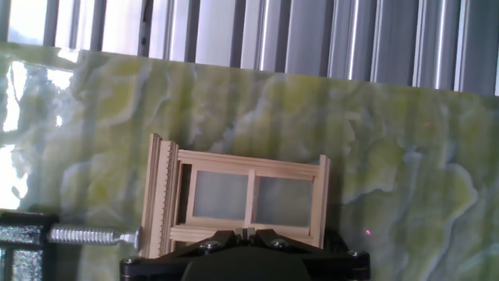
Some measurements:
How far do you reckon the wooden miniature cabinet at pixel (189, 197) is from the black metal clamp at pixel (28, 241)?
Close to 12.4 centimeters.
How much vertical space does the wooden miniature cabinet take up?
Its top is 2.7 centimeters up.
